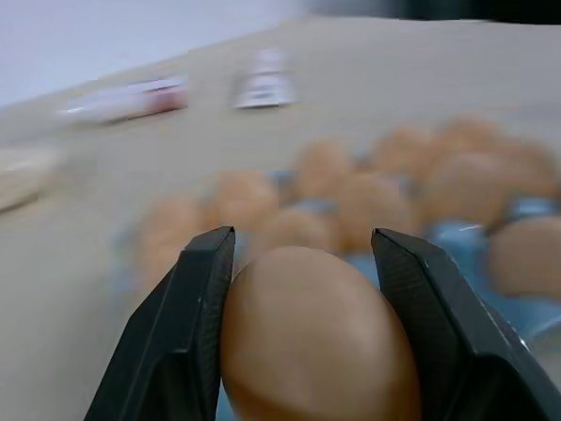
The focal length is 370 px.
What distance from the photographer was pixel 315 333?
0.066 metres

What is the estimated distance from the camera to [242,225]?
0.615ft

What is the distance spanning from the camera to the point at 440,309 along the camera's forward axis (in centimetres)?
6.2

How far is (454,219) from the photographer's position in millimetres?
169

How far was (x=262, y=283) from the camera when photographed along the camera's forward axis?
78 mm

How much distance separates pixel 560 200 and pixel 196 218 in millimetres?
175

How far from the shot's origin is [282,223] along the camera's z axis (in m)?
0.182

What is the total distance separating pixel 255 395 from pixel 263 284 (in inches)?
0.83

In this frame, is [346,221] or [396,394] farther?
[346,221]

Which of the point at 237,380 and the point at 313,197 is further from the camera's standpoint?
the point at 313,197

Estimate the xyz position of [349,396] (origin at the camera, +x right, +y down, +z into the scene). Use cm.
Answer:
(1.2, 3.1, 6.1)

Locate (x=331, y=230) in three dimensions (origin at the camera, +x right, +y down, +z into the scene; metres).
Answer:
(0.024, 0.009, 0.177)

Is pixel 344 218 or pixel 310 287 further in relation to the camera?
pixel 344 218

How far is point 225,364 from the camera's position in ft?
0.236

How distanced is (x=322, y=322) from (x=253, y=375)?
0.016 meters

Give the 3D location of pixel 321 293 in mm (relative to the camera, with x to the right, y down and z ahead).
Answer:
(8, 16, 73)

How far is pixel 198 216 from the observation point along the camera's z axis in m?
0.190

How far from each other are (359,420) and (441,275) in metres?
0.029

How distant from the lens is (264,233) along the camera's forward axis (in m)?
0.183
